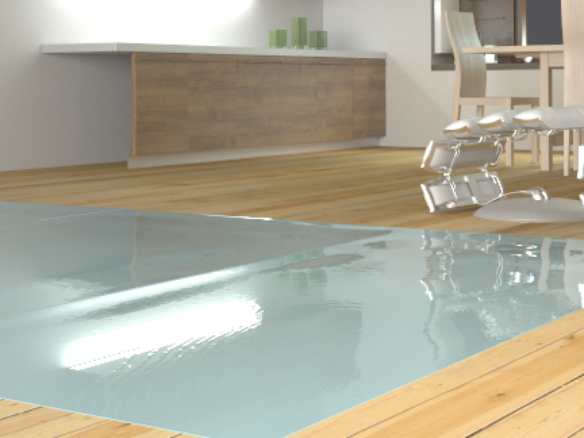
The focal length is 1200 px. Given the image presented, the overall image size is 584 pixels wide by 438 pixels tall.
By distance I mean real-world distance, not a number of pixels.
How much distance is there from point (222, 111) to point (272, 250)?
4598mm

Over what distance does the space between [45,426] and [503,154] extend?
720cm

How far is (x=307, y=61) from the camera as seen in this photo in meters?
9.17

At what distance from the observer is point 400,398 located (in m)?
2.05

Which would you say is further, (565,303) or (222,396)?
(565,303)

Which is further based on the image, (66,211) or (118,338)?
(66,211)

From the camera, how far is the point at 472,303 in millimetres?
2895

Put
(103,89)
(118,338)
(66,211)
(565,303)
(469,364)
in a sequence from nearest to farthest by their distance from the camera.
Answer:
1. (469,364)
2. (118,338)
3. (565,303)
4. (66,211)
5. (103,89)

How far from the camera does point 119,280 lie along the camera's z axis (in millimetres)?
3323

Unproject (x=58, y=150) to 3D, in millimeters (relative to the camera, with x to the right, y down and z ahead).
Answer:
(-1534, -456, 8006)

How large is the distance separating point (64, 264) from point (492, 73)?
21.2ft

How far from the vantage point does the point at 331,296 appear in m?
3.02

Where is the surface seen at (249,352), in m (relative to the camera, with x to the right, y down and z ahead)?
(-0.08, 0.26, 2.42)

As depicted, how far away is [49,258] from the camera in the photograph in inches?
148

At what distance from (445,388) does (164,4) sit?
276 inches

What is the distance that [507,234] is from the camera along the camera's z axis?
4.18 meters

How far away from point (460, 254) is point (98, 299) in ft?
3.95

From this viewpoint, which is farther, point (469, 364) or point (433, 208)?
point (433, 208)

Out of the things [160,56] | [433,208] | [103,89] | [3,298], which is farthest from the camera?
[103,89]

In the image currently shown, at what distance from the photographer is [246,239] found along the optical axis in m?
4.14

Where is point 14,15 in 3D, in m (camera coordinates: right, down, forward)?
(-1.76, -1.29, 7.61)

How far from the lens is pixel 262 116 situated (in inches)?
344

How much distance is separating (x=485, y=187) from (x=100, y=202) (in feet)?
5.77
